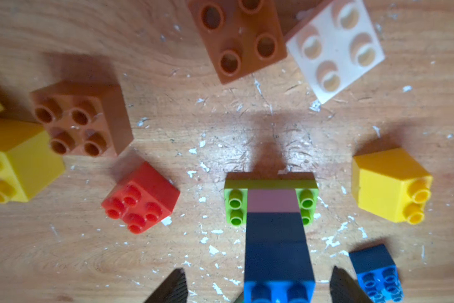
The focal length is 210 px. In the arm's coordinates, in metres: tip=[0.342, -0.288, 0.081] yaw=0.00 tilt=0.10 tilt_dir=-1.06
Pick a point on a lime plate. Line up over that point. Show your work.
Lime plate: at (235, 202)
Going straight down, the gripper lands at: (256, 278)
Error right in the image ≈ -0.011 m
Error up in the image ≈ -0.005 m (measured parallel to the ground, though from here the point appears above the landing spot)
Image right, in the arm's axes = (cos(yaw), sin(yaw)) = (cos(0.00), sin(0.00)) = (1.000, 0.000)
Image up, in the arm's axes = (-sin(yaw), cos(yaw)) = (0.000, 1.000)
Move = error right × image right + error up × image up = -0.011 × (1.000, 0.000) + (-0.005) × (0.000, 1.000) = (-0.011, -0.005) m
Goal = tip + move = (0.342, -0.288) + (-0.011, -0.005) = (0.331, -0.293) m
Length of the move = √((-0.011)² + (-0.005)²) = 0.012 m
Lined up before moving (within 0.02 m)? 0.012 < 0.02, so yes
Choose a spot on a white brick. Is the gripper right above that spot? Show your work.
White brick: at (336, 41)
Going straight down, the gripper lands at: (256, 278)
Error right in the image ≈ 0.036 m
Error up in the image ≈ 0.085 m
Image right, in the arm's axes = (cos(yaw), sin(yaw)) = (cos(0.00), sin(0.00)) = (1.000, 0.000)
Image up, in the arm's axes = (-sin(yaw), cos(yaw)) = (0.000, 1.000)
Move = error right × image right + error up × image up = 0.036 × (1.000, 0.000) + 0.085 × (0.000, 1.000) = (0.036, 0.085) m
Goal = tip + move = (0.342, -0.288) + (0.036, 0.085) = (0.378, -0.203) m
Length of the move = √(0.036² + 0.085²) = 0.092 m
Lined up (within 0.02 m)? 0.092 ≥ 0.02, so no
